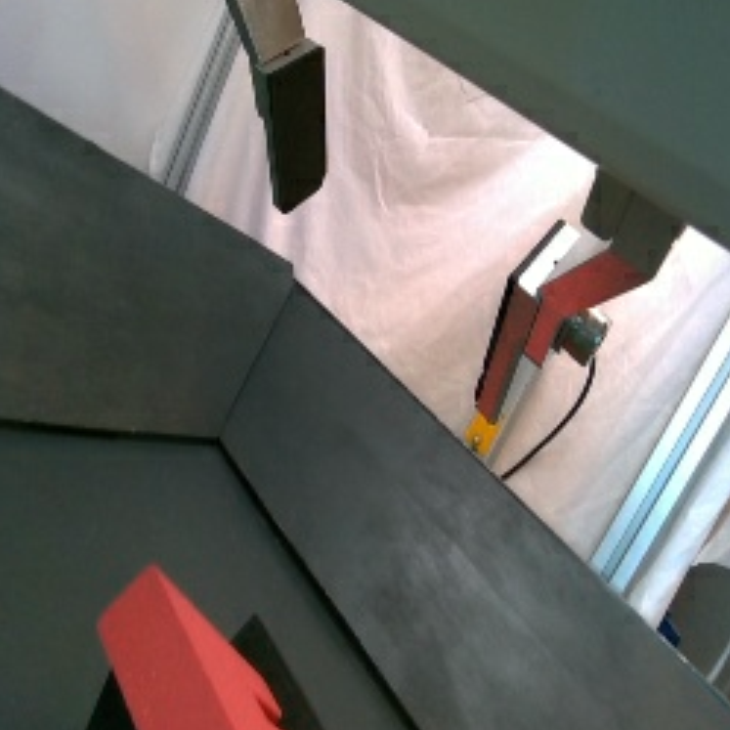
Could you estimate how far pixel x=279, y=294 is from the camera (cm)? 63.9 cm
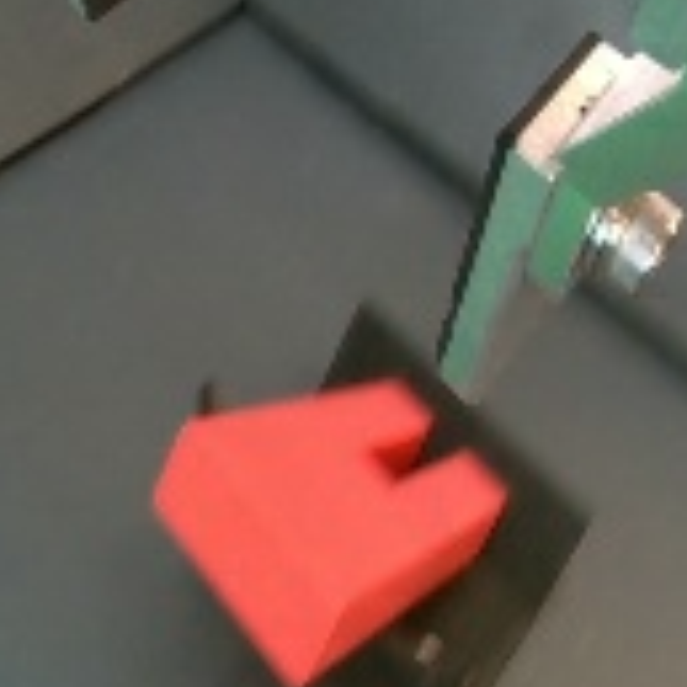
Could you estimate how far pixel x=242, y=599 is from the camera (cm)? 24.1 cm
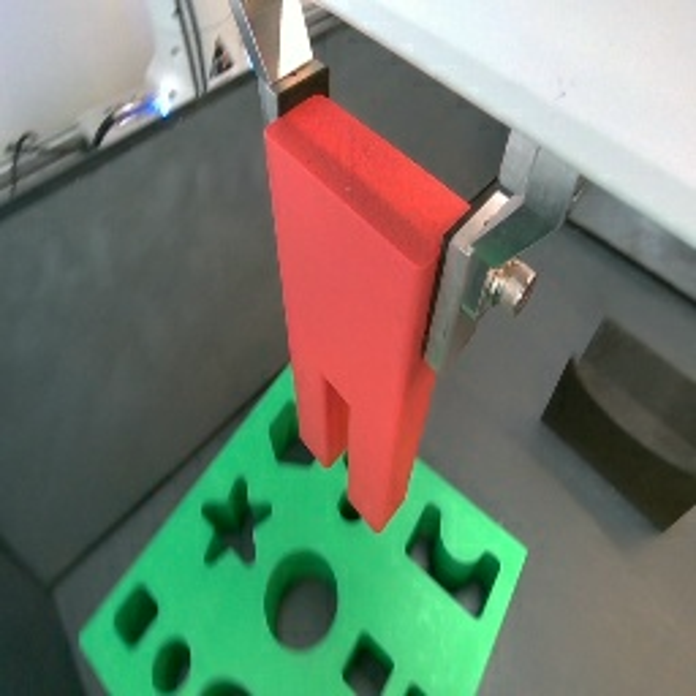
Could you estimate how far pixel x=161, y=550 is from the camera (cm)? 32.0 cm
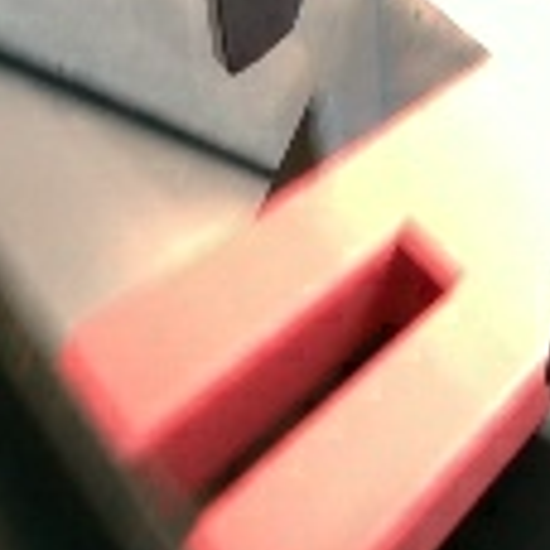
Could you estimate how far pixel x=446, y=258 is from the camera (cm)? 16.3 cm
